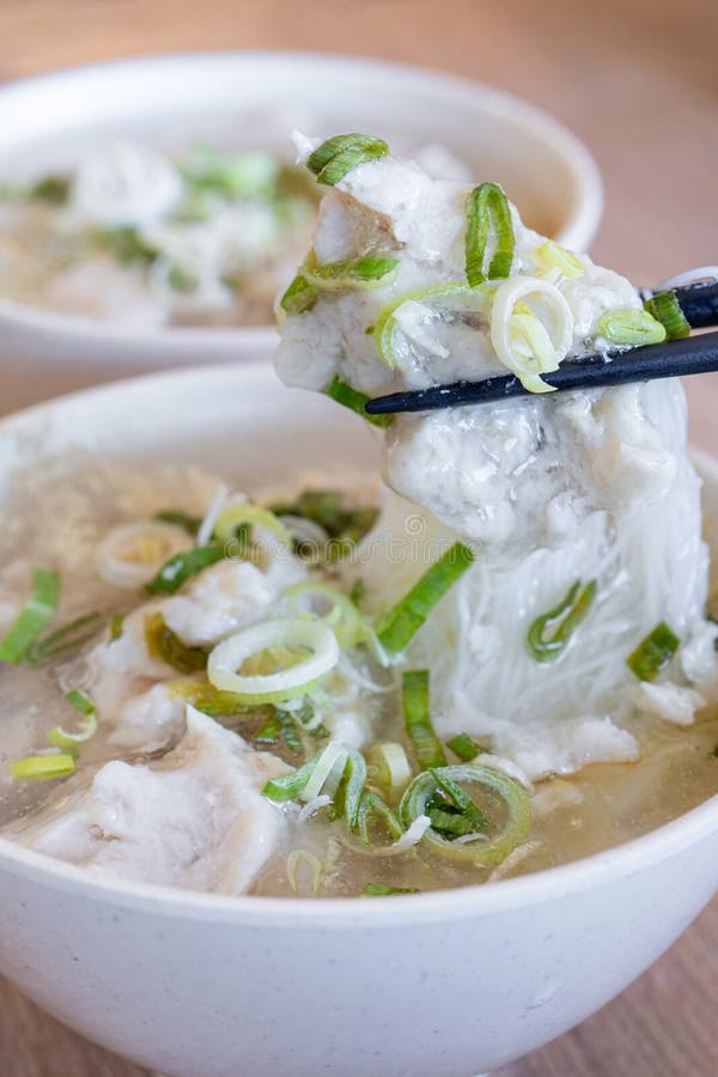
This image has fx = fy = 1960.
the green onion slice located at (449, 789) width across (mm): 22
the green onion slice located at (449, 789) camera range (mm): 334
